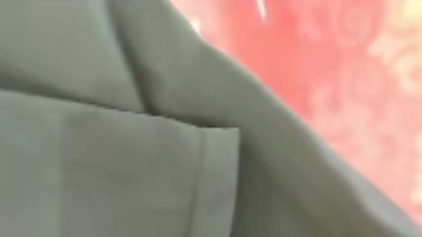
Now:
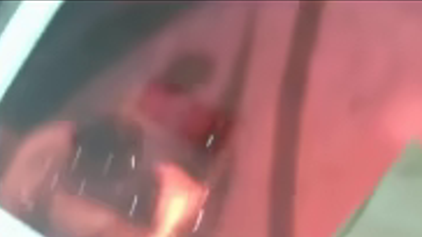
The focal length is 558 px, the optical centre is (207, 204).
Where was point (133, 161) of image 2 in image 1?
out of view
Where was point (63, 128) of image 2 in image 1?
out of view
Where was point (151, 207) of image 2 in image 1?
out of view
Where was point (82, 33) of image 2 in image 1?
out of view
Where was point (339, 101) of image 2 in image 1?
out of view
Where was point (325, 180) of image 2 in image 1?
out of view
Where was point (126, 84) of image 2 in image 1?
out of view
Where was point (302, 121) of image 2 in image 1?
out of view
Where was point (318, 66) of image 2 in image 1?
out of view
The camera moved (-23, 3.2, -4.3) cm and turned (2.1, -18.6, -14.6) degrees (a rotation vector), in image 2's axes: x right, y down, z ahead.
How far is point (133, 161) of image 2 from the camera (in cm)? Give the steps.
Match in image 1: out of view, so can't triangulate
Depth by eye ≈ 36.8 cm
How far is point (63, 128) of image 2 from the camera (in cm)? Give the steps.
Match in image 1: out of view, so can't triangulate
Depth by eye ≈ 38.6 cm
